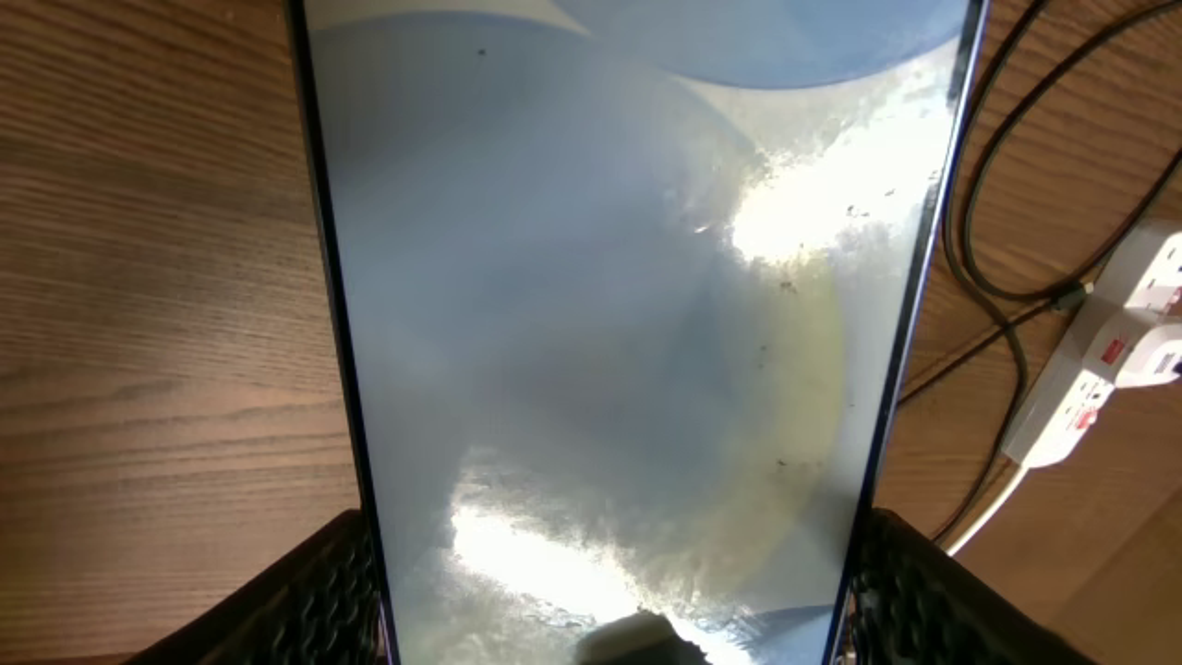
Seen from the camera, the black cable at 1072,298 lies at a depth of 421 mm.
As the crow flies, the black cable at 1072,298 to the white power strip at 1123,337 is 39 mm.
